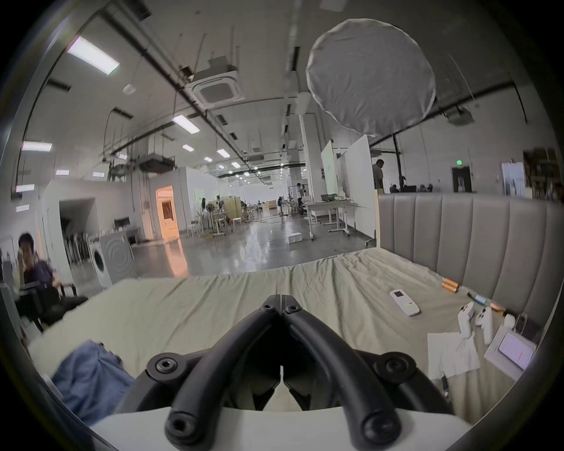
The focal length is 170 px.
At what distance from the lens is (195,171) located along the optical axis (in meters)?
6.877

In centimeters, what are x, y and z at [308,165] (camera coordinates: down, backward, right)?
(-217.6, -569.4, 93.3)

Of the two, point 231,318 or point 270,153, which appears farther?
point 270,153

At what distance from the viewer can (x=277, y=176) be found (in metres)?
7.362

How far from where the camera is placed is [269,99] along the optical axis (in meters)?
5.106

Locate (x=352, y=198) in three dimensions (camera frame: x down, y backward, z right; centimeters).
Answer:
(-58.3, -335.5, 151.2)

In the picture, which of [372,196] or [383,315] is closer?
[383,315]

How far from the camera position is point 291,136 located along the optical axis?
6.790 metres

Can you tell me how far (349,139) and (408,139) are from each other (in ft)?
11.166

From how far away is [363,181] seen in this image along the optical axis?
2676 millimetres

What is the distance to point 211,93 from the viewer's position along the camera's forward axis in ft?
8.129

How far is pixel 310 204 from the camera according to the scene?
3.299m

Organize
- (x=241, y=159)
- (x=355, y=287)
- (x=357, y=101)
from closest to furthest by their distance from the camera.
(x=355, y=287) → (x=357, y=101) → (x=241, y=159)

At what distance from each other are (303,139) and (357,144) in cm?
356.8

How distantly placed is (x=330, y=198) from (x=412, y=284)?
3.191 m

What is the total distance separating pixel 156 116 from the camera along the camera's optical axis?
11.463 ft

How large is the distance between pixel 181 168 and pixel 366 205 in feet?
23.711

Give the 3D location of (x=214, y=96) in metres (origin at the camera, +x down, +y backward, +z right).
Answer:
(-2.685, -2.601, -1.415)

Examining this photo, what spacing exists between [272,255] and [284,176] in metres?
5.183

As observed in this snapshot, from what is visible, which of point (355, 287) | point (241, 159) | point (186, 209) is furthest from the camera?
point (241, 159)

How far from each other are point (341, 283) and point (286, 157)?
7.685m

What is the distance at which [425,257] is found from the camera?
22.76 inches

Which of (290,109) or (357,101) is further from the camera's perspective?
(290,109)
